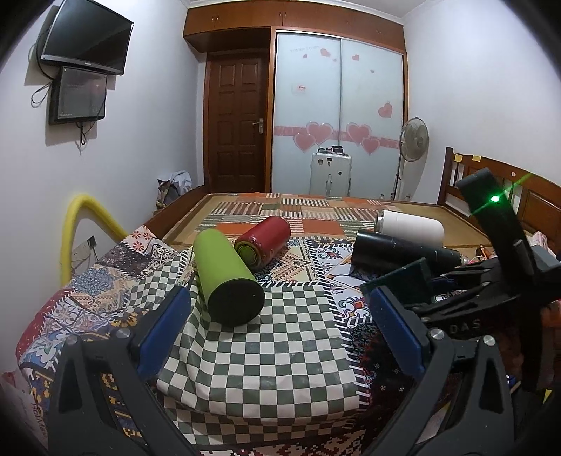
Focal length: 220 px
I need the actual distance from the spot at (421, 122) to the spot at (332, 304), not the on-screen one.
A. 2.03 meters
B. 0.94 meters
A.
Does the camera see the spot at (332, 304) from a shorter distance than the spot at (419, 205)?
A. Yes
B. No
A.
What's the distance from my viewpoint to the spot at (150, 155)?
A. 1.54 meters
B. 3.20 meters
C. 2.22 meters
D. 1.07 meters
A.
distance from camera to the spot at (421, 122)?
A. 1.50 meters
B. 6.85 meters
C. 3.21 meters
A.
